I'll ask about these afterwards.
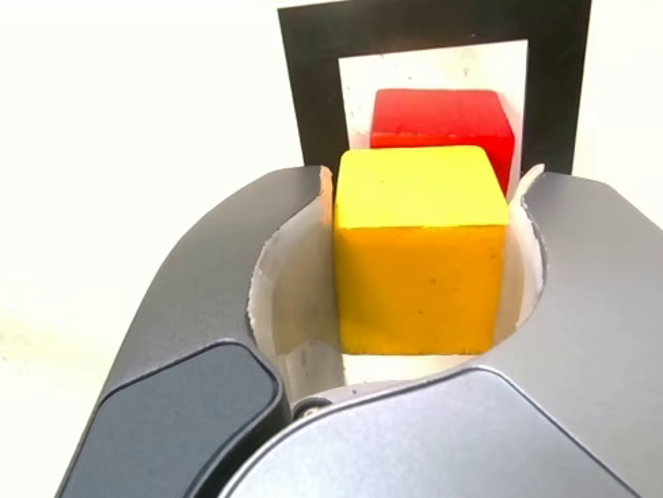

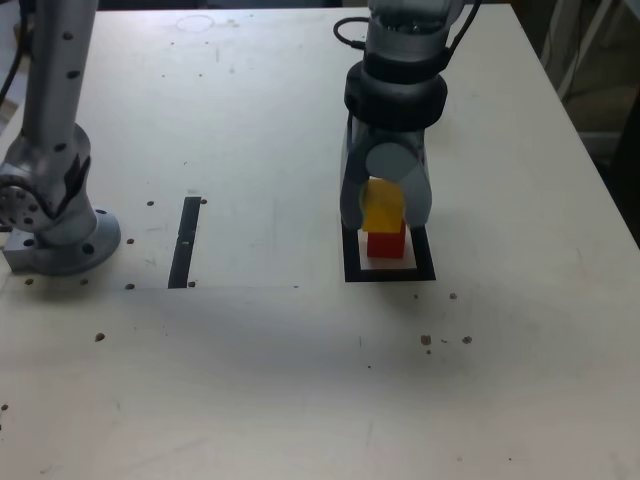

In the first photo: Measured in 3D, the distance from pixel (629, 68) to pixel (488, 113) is 5.3 cm.
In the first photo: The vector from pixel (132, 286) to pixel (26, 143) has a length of 7.7 cm.
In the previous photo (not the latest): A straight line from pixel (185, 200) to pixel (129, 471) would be 16.4 cm long.
